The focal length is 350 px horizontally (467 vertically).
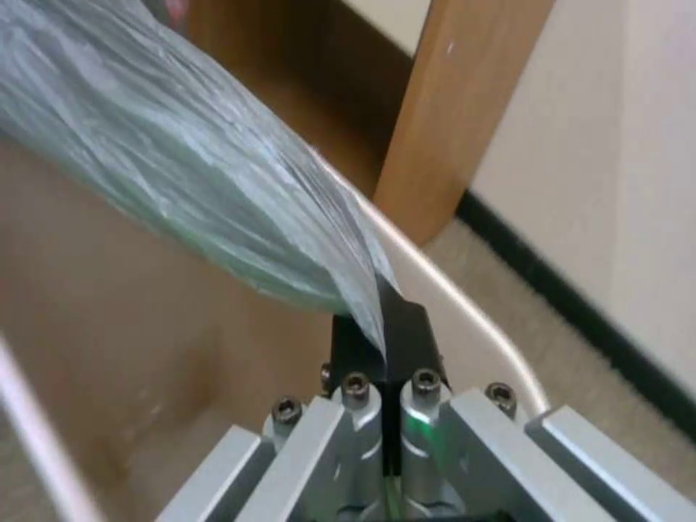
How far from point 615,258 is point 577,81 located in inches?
8.15

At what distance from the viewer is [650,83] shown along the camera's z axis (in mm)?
444

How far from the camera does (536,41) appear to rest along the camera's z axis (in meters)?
0.511

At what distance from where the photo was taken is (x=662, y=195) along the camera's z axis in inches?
18.48

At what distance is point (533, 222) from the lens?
23.41 inches

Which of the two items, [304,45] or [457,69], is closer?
[457,69]

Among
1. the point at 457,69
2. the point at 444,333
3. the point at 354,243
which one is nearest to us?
the point at 354,243

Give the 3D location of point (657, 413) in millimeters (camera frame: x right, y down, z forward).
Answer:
(483, 176, 547)

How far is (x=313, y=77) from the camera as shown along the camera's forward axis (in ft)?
2.242

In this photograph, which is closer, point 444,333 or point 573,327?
point 444,333

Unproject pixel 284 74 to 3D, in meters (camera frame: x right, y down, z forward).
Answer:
(-0.119, -0.266, 0.660)

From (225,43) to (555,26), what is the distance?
0.506m

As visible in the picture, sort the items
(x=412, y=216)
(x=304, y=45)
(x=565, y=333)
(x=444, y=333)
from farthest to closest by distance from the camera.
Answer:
1. (x=304, y=45)
2. (x=565, y=333)
3. (x=412, y=216)
4. (x=444, y=333)

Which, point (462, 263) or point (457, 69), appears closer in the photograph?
point (457, 69)

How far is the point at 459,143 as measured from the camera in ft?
1.583

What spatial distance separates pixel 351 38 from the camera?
2.322 feet

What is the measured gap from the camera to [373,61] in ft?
2.262

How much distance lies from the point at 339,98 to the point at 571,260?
455 mm

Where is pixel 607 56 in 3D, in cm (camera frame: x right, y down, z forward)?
(34.4, -20.7, 46.3)

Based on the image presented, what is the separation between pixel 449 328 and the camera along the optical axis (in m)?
0.166

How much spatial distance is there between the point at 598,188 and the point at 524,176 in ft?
0.342

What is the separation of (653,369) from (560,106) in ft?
1.105

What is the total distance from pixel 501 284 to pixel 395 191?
329 millimetres
